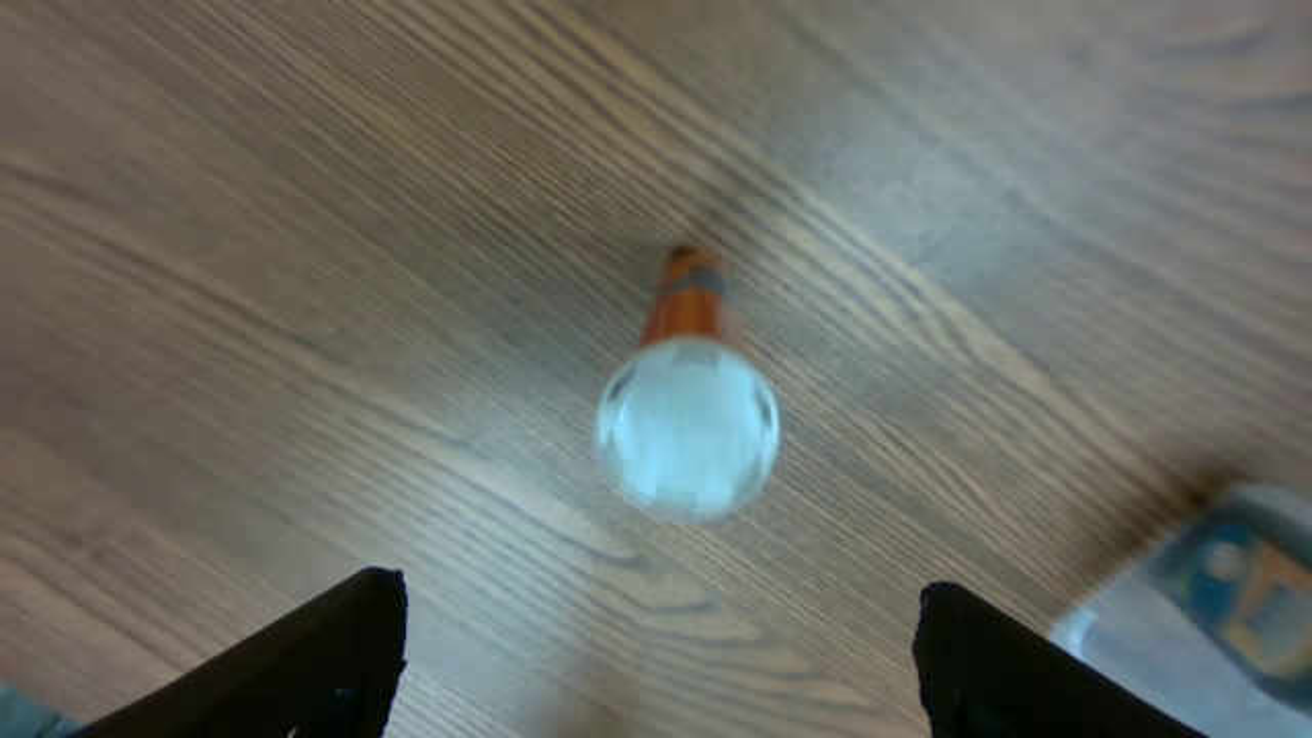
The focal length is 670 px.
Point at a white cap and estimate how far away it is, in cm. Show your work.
Location: (689, 411)
Edge pixels: (597, 430), (777, 430)
Size in the image = 777 - 597 = 180 px
Actual size ~ 3.3 cm
Depth = focal length * actual size / size in the image = 670 * 3.3 / 180 = 12.3 cm
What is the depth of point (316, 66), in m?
0.233
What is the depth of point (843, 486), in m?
0.270
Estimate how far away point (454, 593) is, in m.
0.298
